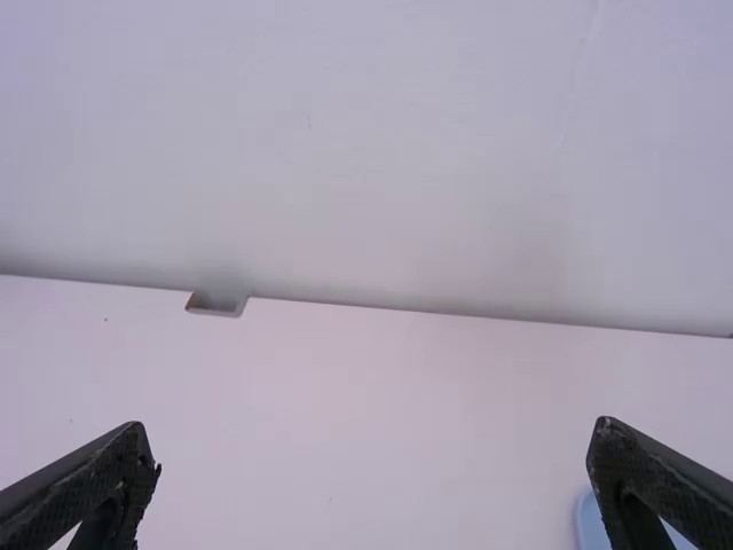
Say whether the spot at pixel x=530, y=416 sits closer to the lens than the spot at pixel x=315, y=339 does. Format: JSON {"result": true}
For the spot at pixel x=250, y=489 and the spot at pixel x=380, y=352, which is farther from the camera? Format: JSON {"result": "spot at pixel x=380, y=352"}
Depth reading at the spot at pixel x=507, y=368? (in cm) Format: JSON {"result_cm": 43.9}
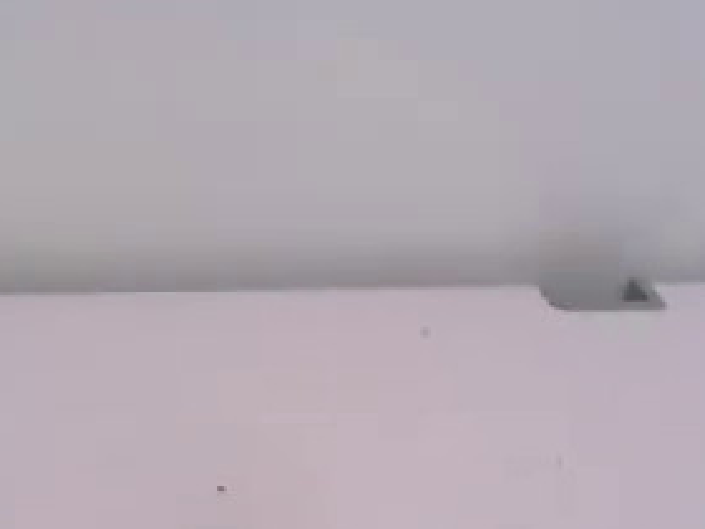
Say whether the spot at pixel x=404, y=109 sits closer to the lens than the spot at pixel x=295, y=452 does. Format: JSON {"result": false}
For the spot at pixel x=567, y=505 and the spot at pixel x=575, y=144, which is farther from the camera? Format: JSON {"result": "spot at pixel x=575, y=144"}
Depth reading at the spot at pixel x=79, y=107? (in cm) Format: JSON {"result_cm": 53.4}
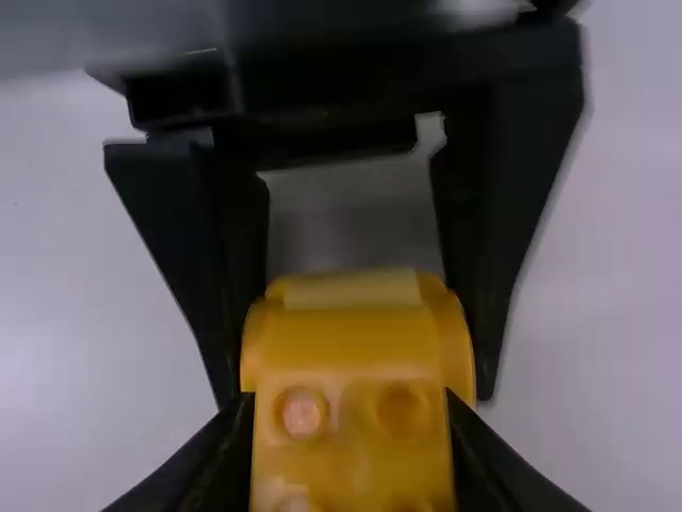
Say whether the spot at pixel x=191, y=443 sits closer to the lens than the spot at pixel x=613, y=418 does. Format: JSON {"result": true}
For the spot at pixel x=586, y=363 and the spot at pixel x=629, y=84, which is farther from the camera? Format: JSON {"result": "spot at pixel x=629, y=84"}
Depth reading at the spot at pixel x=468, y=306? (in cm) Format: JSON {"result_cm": 10.6}
